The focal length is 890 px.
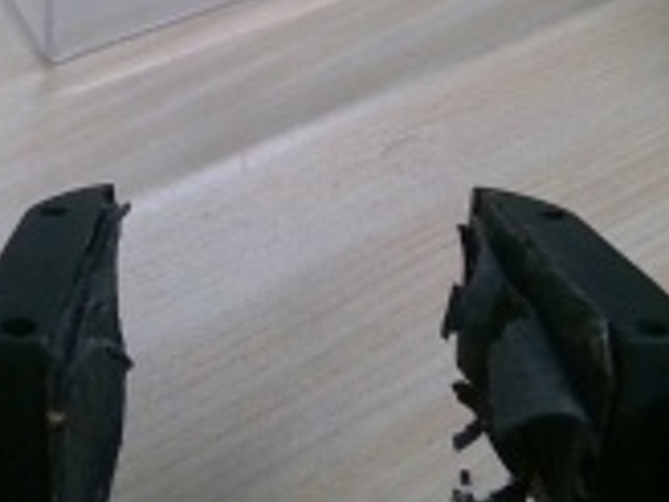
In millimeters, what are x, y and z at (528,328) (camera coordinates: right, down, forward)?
(19, 8, 92)

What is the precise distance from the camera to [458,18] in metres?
0.203

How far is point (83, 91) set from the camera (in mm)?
165

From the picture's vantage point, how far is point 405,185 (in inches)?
6.94

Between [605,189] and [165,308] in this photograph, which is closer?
[165,308]

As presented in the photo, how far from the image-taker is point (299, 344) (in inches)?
6.03

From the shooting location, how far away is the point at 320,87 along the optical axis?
7.16 inches

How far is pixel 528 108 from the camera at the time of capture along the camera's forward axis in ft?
0.642

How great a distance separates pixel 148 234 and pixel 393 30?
0.076m

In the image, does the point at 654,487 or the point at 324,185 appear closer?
the point at 654,487

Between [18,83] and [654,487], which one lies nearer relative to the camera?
[654,487]

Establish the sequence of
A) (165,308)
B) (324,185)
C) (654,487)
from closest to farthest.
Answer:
(654,487), (165,308), (324,185)

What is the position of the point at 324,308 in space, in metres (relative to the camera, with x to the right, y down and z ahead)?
(-0.002, 0.010, 0.158)

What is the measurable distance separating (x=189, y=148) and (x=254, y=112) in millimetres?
17

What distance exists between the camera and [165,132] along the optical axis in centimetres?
16.6

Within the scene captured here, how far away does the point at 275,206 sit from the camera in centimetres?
16.5

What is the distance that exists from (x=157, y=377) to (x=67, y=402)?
0.230ft

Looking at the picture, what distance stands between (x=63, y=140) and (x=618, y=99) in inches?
4.80

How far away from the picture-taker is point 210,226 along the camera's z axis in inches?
6.27

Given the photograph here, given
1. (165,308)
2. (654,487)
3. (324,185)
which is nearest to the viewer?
(654,487)

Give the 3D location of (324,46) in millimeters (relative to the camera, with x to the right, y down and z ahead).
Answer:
(-3, -43, 187)

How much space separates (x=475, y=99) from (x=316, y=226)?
51mm

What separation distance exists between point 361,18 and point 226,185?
0.055m
